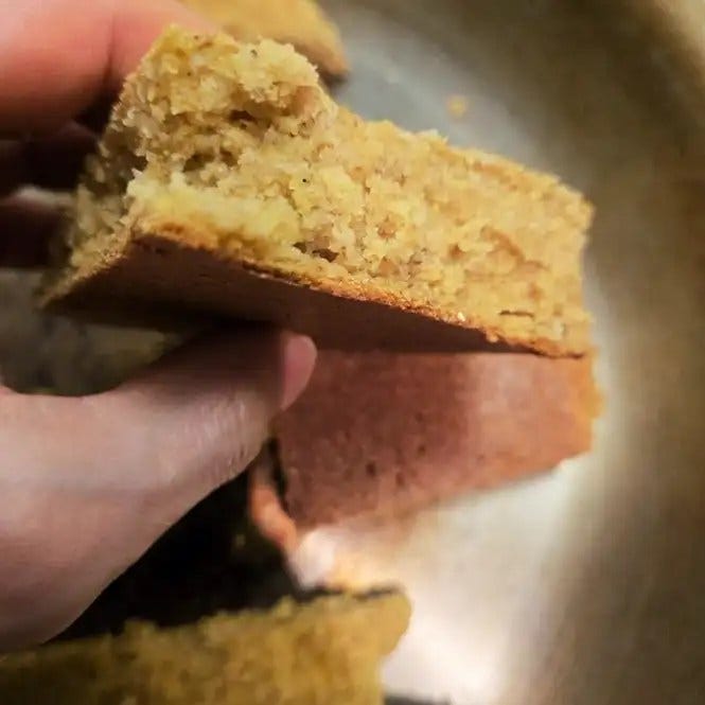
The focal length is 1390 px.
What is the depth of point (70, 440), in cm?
24.5
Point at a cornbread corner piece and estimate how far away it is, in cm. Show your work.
Pixel: (316, 214)
Edge pixels: (91, 163), (579, 278)
Span in pixels = √((579 - 91)² + (278 - 163)²) = 501 px
Actual span ≈ 8.5 cm
Depth = focal length × actual span / span in pixels = 1390 × 8.5 / 501 = 23.6 cm
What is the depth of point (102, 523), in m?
0.253
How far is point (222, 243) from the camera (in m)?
0.205
